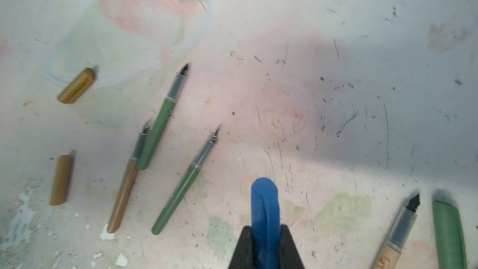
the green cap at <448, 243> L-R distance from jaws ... 13.5 cm to the right
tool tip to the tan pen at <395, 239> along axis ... 3.5 cm
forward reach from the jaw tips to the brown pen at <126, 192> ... 9.7 cm
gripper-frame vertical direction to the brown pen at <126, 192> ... down
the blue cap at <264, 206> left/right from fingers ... 0.1 cm to the right
